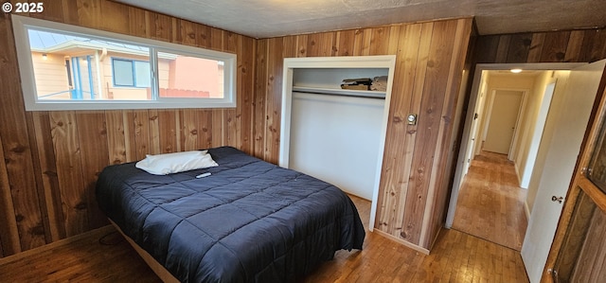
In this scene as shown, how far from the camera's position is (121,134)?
251cm

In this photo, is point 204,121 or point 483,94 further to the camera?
point 483,94

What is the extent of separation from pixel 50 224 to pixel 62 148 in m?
0.69

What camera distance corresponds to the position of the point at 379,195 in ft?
9.02

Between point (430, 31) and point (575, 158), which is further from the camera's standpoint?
point (430, 31)

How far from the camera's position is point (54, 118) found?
6.89 ft

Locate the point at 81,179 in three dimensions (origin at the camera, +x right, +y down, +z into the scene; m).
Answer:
(-2.04, 0.35, 2.32)

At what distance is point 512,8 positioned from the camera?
5.90 feet

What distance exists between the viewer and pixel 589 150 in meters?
1.24

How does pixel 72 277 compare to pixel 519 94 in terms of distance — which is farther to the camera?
pixel 519 94

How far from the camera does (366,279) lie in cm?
209

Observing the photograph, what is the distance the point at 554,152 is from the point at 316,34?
8.49ft

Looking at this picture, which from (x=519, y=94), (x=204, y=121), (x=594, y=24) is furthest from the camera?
(x=519, y=94)

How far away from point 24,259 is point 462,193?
17.5ft

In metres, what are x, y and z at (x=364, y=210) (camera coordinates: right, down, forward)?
(0.81, 0.91, 3.33)

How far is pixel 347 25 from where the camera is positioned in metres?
2.54

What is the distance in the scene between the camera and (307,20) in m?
2.46

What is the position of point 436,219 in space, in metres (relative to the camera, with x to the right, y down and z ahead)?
(1.38, 0.80, 2.59)

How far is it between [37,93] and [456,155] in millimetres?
4061

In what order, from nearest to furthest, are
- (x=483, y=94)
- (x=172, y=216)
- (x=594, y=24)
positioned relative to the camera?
1. (x=172, y=216)
2. (x=594, y=24)
3. (x=483, y=94)

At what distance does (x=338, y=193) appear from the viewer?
2230 millimetres

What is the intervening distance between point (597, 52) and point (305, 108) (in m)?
3.09

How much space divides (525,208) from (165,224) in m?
4.66
